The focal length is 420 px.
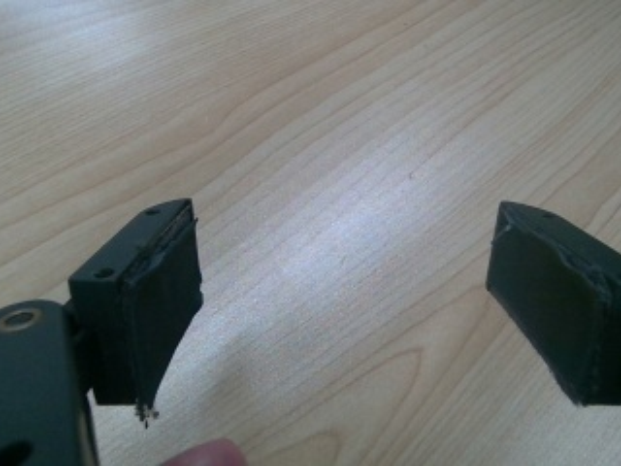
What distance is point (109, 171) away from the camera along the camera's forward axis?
17.0cm

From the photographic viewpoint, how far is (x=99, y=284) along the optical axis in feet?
0.232

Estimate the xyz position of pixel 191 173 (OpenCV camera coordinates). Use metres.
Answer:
(-0.049, -0.024, 0.173)

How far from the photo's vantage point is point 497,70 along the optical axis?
21.4 cm

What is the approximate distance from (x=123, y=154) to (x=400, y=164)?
0.117 metres

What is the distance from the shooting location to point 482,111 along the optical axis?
201 millimetres

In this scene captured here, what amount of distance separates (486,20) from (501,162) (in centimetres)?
9.9

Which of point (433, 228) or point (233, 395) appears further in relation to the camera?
point (433, 228)

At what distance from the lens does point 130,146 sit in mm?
177

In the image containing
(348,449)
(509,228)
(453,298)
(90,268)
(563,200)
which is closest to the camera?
(90,268)

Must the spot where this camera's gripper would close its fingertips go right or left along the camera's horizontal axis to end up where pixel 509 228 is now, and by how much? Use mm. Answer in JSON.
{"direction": "right", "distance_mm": 40}

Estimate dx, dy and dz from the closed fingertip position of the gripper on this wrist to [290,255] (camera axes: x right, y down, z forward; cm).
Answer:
(-1.4, 1.3, 5.2)

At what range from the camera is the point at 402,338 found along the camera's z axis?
0.488 feet

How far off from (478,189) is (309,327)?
3.73 inches

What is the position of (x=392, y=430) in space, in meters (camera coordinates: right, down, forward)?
(0.027, 0.064, 0.135)

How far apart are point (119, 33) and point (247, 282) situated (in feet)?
0.474

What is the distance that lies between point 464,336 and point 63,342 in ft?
0.422

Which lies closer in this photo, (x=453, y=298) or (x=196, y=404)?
(x=196, y=404)

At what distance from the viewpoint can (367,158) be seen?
183mm

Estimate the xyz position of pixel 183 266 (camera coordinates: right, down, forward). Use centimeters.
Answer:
(-2.9, 0.8, 9.8)

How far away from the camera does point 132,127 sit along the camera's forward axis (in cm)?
18.1

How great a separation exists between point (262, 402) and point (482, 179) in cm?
12.8

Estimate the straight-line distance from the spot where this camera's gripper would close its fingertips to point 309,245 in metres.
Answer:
0.056

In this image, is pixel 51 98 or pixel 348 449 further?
pixel 51 98

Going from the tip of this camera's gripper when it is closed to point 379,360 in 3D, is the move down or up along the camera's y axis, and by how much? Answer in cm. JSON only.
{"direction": "down", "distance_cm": 4.9}

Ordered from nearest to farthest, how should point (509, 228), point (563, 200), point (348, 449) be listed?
point (509, 228) → point (348, 449) → point (563, 200)

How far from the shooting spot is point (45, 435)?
0.051 metres
